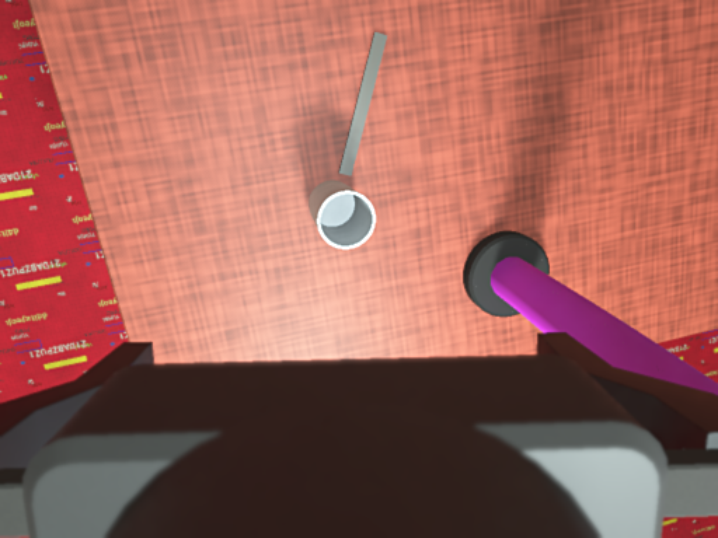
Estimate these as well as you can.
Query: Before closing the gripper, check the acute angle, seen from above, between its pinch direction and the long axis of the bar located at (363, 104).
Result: 74°
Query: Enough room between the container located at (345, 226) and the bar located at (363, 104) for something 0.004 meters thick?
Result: Yes
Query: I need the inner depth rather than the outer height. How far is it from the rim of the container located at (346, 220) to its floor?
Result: 0.069 meters
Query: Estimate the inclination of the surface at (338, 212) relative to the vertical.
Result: 90°
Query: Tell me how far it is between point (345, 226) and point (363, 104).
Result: 0.113 meters
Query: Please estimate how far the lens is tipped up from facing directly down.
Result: 21°
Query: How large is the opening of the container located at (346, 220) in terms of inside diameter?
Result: 0.046 meters
